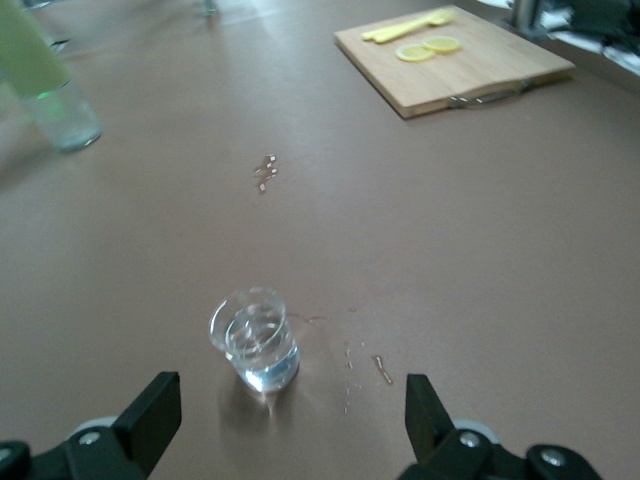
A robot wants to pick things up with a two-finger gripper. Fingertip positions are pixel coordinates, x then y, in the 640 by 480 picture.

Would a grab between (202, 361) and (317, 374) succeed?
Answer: Yes

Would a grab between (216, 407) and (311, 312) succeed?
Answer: Yes

